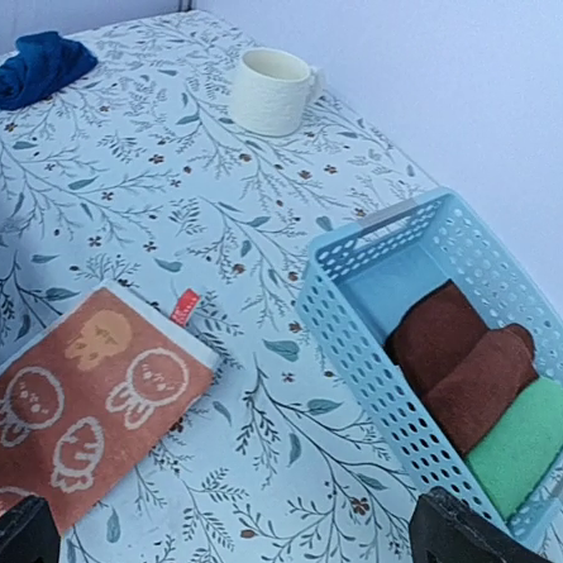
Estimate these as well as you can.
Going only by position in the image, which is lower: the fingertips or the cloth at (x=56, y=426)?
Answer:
the fingertips
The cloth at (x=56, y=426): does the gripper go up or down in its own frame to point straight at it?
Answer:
down
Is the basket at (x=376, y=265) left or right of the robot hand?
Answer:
right
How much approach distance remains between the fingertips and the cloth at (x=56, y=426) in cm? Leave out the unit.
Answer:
16.6
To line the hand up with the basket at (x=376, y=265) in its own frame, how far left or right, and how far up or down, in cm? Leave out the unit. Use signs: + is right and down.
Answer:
(15.3, 6.2)
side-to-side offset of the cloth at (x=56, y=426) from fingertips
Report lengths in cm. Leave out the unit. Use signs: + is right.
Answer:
-13.0
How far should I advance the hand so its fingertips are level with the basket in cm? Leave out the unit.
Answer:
34.1
